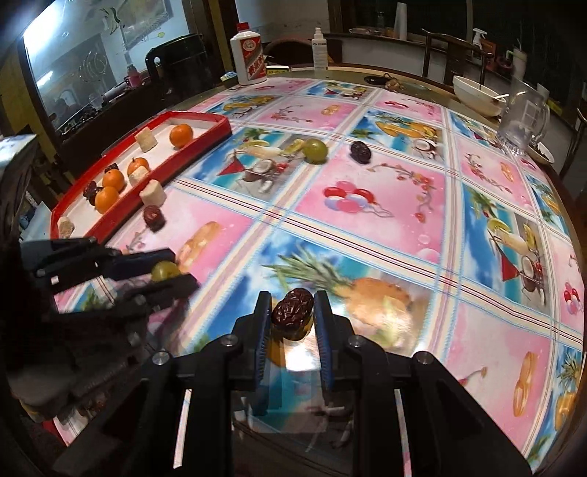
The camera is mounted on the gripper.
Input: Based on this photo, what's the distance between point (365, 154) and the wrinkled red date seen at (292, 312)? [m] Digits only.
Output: 0.178
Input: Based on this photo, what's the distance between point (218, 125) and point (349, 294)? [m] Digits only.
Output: 0.251
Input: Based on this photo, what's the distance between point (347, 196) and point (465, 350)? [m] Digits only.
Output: 0.158
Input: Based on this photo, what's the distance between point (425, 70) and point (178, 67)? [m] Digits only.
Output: 1.310
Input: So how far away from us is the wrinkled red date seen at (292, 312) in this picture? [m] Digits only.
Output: 0.111
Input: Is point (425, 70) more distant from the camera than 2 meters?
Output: no
